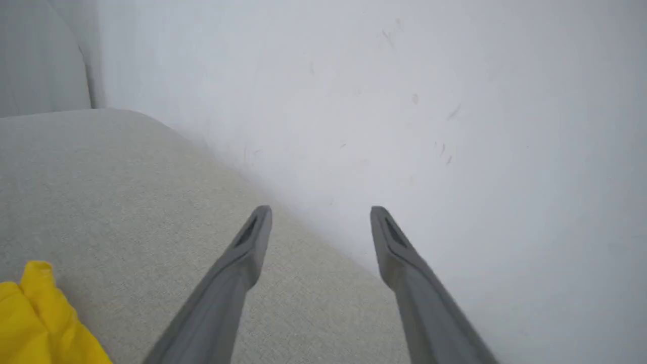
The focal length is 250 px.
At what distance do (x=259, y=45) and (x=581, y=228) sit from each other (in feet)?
2.045

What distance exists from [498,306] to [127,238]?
23.06 inches

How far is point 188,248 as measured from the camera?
1.036ft

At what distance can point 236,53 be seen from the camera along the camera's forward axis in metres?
0.540

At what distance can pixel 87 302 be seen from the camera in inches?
8.86

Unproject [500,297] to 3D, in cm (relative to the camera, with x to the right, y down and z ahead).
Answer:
(31.2, 20.2, 42.7)

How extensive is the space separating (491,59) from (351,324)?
1.296ft

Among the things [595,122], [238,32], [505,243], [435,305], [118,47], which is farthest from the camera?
[118,47]

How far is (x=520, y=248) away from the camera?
0.385 metres

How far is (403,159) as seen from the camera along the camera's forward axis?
432 mm

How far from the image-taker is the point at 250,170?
64.6 centimetres

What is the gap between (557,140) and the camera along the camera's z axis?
318mm

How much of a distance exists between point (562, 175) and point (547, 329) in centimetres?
27.7

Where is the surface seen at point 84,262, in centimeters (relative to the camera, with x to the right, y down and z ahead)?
(-25.0, 8.5, 25.2)

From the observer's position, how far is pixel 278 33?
471 mm

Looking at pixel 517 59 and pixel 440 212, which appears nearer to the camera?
pixel 517 59

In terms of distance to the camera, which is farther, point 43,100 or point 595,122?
point 43,100

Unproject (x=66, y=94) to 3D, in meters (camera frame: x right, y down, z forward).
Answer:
(-0.991, -0.338, 0.920)

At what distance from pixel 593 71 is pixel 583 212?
0.605 feet

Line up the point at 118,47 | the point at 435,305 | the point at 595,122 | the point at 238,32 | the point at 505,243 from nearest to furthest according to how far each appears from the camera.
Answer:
the point at 435,305
the point at 595,122
the point at 505,243
the point at 238,32
the point at 118,47

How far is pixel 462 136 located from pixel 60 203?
1.808 feet

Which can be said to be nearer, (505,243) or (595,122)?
(595,122)

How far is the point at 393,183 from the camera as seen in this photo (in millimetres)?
457
